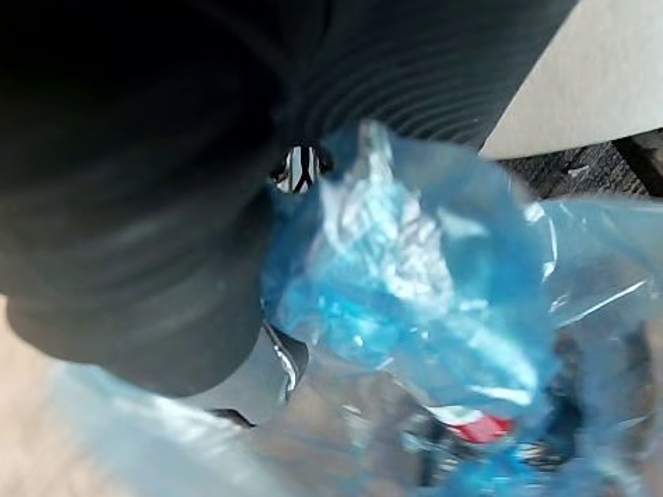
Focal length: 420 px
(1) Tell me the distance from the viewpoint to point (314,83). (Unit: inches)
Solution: 2.6 inches.
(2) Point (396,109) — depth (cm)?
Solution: 8.4 centimeters.
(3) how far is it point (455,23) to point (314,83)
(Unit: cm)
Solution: 2.5 centimeters.
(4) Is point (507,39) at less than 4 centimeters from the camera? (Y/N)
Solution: N.
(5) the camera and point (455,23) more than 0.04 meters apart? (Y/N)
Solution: Y.
